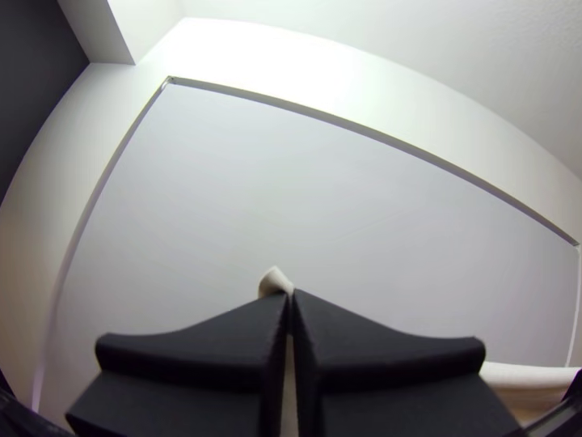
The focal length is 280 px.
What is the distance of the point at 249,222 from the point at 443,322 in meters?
0.606

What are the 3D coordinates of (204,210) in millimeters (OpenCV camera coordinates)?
(-238, -24, 746)

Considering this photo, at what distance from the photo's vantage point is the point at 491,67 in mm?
731

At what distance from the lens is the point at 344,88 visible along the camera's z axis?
0.868m

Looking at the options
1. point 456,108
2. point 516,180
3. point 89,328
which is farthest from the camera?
point 456,108

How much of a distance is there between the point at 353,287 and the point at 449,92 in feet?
2.779

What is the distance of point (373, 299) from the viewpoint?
26.69 inches

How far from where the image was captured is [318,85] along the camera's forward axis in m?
0.869

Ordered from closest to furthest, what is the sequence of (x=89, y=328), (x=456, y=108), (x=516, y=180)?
1. (x=89, y=328)
2. (x=516, y=180)
3. (x=456, y=108)

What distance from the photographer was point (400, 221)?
74.2 cm

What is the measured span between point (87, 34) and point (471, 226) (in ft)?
5.350

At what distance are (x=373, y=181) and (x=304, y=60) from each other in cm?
52.8

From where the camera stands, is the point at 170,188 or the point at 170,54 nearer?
the point at 170,188

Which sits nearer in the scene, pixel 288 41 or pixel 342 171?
pixel 342 171

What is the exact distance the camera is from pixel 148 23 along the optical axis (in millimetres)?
842

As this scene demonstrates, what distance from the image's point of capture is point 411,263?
705mm

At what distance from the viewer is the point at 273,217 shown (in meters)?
0.742

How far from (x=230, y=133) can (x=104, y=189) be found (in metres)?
0.457

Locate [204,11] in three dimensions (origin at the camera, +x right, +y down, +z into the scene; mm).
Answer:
(-385, -937, 963)

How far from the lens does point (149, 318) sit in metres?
0.650

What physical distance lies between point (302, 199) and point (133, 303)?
55.6 centimetres

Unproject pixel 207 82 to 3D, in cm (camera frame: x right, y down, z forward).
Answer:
(-29.5, -48.1, 87.5)

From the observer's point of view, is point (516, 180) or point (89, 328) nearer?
point (89, 328)
